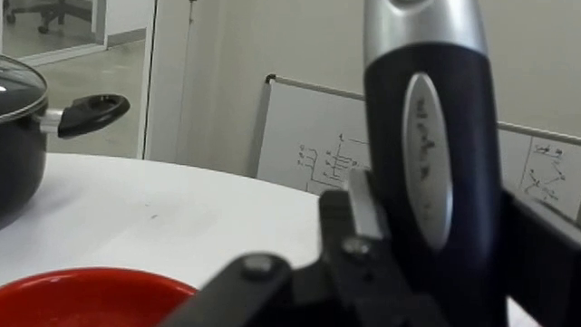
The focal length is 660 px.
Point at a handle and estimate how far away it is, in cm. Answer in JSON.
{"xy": [431, 116], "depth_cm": 14.4}
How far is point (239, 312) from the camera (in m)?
0.106
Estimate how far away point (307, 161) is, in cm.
202.8
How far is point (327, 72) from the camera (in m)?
1.965
